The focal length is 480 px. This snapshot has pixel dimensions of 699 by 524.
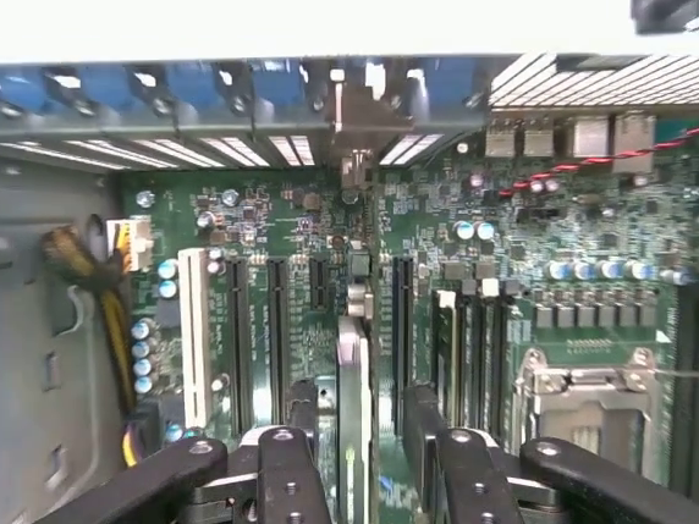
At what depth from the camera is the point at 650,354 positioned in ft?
0.814

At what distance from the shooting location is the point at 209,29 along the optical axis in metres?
0.084

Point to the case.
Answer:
[188, 143]

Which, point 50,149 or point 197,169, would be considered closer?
point 50,149

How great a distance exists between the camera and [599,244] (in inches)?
9.55

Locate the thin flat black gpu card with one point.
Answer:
(353, 387)

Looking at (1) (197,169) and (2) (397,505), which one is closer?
(1) (197,169)

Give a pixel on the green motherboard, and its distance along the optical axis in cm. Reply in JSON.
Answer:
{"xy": [311, 222], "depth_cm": 23.7}

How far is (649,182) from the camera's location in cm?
24.1

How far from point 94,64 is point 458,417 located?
22.1cm

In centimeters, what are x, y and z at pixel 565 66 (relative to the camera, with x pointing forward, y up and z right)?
(10.8, 4.4, 4.8)

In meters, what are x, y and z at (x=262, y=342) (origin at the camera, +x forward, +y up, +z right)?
(0.240, -0.040, -0.044)

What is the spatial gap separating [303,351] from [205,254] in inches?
2.67

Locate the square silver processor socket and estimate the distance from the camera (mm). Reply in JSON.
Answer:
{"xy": [584, 400], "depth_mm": 244}

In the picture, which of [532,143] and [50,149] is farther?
[532,143]

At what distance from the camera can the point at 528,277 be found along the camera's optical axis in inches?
9.55

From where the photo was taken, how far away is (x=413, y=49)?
8.5 cm

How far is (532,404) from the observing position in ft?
0.804

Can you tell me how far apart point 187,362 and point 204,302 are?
3.0 cm

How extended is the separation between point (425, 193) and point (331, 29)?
0.520ft

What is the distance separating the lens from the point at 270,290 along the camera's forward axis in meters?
0.236
